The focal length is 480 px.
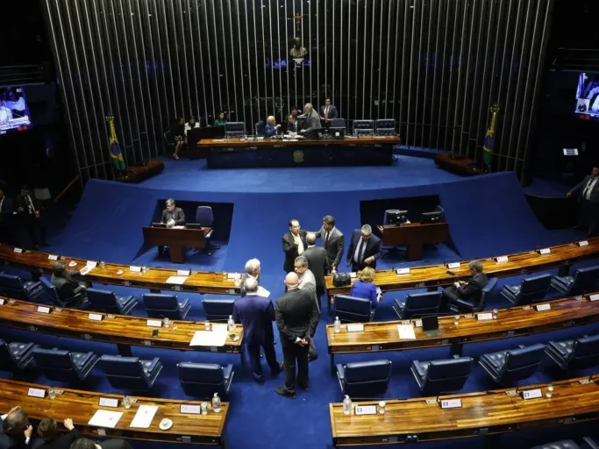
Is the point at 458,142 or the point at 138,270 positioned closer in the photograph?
the point at 138,270

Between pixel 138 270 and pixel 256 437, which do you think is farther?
pixel 138 270

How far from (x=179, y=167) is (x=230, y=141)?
1.86 meters

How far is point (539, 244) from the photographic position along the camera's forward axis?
9901 millimetres

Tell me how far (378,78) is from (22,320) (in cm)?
1229

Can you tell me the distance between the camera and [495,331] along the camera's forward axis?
595 cm

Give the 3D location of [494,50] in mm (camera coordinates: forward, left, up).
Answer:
(12363, -4958, 4434)

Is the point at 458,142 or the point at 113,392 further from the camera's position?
the point at 458,142

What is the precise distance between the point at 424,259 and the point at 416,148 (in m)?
6.08

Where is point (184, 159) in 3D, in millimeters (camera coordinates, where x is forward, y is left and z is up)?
(14365, 3423, 1946)

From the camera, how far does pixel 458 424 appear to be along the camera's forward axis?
4.50 meters

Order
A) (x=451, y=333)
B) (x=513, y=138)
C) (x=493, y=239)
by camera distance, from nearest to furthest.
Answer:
(x=451, y=333) < (x=493, y=239) < (x=513, y=138)

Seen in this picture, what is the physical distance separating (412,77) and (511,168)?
451cm

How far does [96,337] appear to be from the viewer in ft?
20.1

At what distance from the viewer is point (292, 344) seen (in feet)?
18.0

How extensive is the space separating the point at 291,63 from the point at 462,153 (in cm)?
614

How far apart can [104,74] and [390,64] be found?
8.36 m

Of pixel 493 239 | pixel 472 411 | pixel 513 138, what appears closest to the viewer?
pixel 472 411

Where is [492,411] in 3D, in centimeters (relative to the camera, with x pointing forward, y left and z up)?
(464, -185, -179)

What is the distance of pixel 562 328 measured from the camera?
20.1ft

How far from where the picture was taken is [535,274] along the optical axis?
988 centimetres

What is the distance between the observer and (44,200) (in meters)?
10.6

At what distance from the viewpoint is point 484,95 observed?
1276 centimetres
